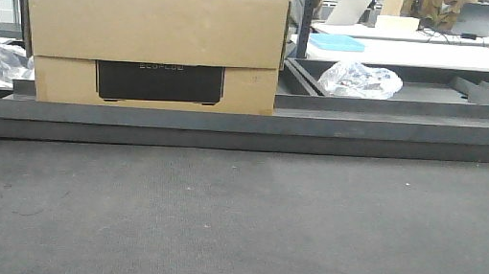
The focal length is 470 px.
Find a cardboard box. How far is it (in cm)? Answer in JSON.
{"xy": [120, 41], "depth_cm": 85.6}
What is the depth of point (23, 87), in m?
1.111
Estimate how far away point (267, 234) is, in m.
0.683
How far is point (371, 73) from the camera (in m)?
1.665
